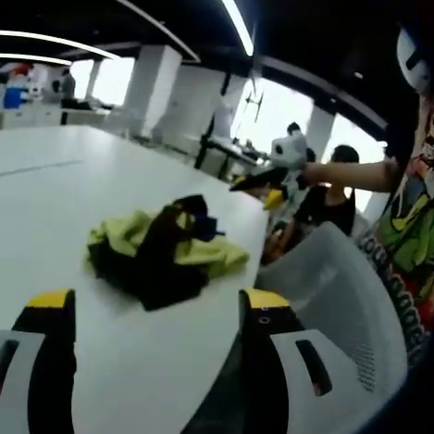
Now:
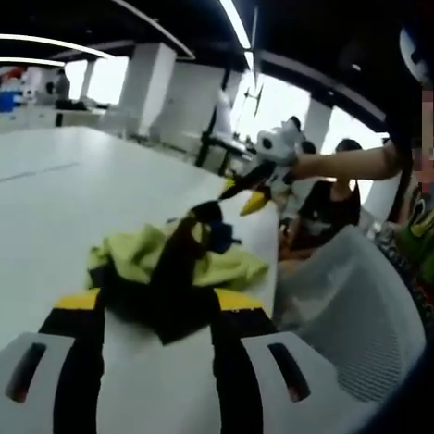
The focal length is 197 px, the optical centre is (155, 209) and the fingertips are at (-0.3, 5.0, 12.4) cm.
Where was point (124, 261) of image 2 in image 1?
[116, 237]
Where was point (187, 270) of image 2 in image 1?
[169, 249]
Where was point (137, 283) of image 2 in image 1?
[126, 256]
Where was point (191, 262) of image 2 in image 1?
[173, 243]
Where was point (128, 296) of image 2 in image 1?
[118, 269]
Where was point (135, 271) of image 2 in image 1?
[125, 246]
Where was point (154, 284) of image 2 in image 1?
[139, 258]
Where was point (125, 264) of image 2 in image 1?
[117, 239]
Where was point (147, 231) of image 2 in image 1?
[136, 215]
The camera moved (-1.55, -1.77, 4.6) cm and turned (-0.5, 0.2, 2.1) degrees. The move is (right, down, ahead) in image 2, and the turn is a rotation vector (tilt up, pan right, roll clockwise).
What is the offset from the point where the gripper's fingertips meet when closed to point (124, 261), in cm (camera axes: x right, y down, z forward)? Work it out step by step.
Same point in image 1: (116, 237)
Lens distortion: small
Corrected for the turn = (116, 237) rotated by (0.5, -0.2, -2.1) degrees = (116, 237)
Parallax in y = 237 − 261 = -24 px
Pixels from centre = 237 − 209 = 28 px
Depth = (focal length × move down − pixels from centre × move ahead) ÷ parallax = (197 × (-1.77) − 28 × 4.6) ÷ (-24) = (-348.69 − 128.8) ÷ (-24) = -477.49 ÷ (-24) = 19.9 cm
Right of the camera ≈ -3.2 cm
Down from the camera ≈ 5.4 cm
Offset = (right, down, depth) − fingertips = (-3.2, 5.4, 19.9) − (-0.3, 5.0, 12.4) = (-2.9, 0.4, 7.5) cm
Between the fingers? no
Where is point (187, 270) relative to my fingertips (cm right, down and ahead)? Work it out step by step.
Same point in image 1: (169, 249)
Lens distortion: too large to triangulate
Depth by eye ≈ 20.1 cm
Right of the camera ≈ 3.4 cm
Down from the camera ≈ 6.5 cm
Offset = (right, down, depth) − fingertips = (3.4, 6.5, 20.1) − (-0.3, 5.0, 12.4) = (3.7, 1.5, 7.7) cm
Between the fingers? no
